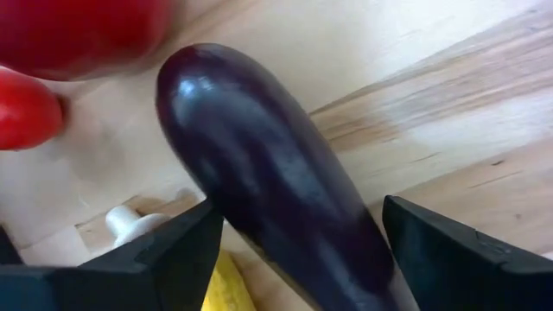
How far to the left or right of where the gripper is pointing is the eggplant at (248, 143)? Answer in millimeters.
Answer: It comes to 19 mm left.
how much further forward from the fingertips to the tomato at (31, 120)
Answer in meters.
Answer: The tomato at (31, 120): 0.017 m.
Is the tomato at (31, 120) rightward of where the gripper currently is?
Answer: No
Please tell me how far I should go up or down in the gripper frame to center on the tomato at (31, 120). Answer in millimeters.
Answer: The gripper should go 31 mm up.
